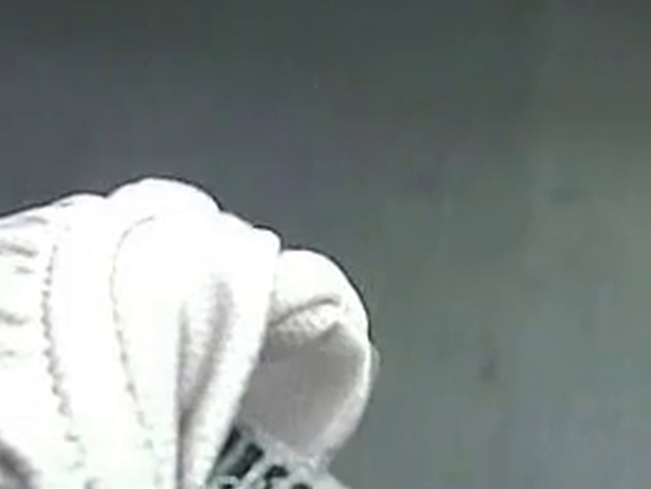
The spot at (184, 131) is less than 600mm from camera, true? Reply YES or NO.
YES
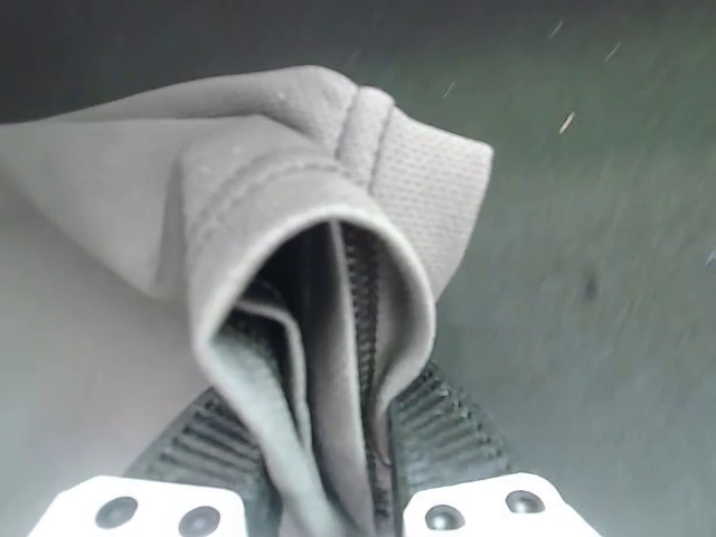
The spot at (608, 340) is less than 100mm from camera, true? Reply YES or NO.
NO
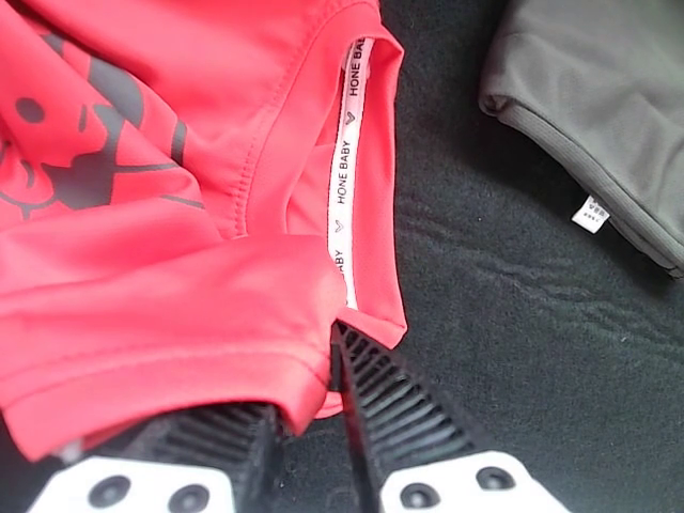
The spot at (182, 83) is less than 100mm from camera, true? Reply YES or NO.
NO
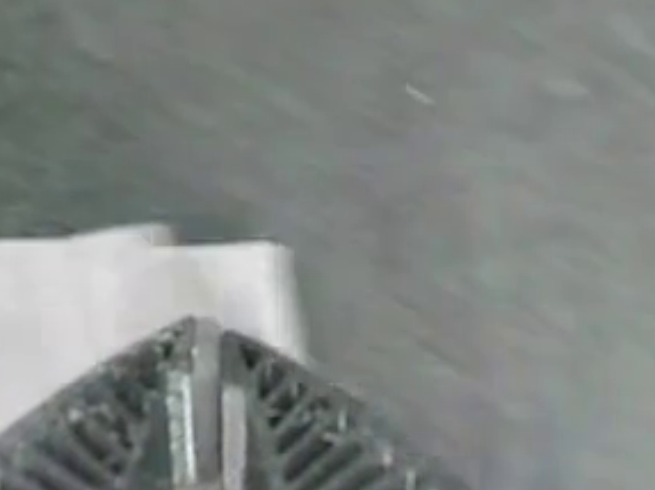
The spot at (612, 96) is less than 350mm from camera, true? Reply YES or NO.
YES
